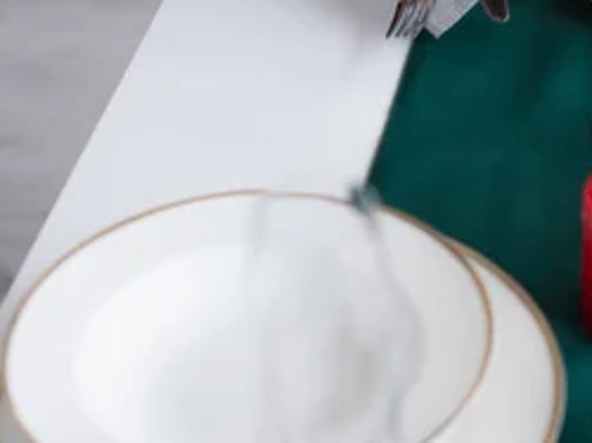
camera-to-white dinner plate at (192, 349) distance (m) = 1.26
